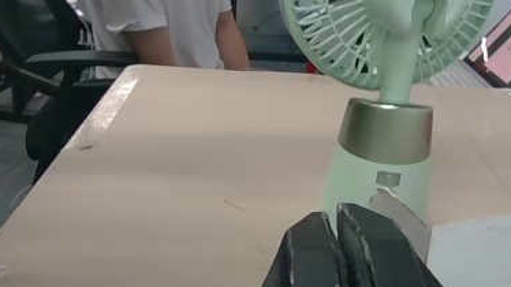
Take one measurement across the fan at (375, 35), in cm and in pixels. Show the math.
Physical span: about 13.9 cm
Edges: (292, 34), (479, 37)
Span in pixels = sqrt((479 - 292)^2 + (37 - 34)^2) = 187 px
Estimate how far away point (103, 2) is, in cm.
101.5
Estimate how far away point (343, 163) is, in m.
0.407
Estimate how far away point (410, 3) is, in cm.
33.9
